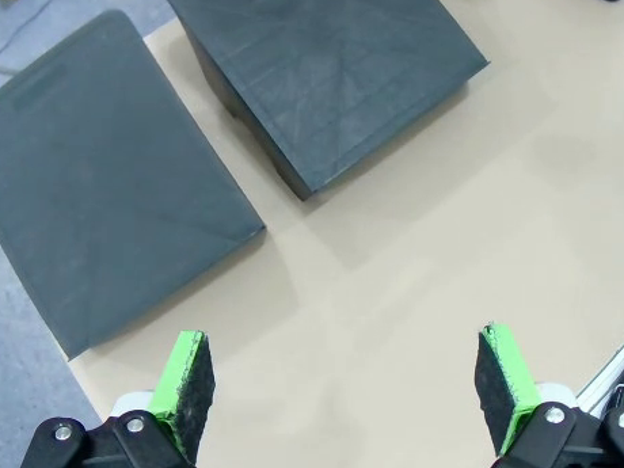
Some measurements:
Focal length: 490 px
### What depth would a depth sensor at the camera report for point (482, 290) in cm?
44.3

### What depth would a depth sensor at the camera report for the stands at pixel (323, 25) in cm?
41.6

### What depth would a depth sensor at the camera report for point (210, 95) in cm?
50.4

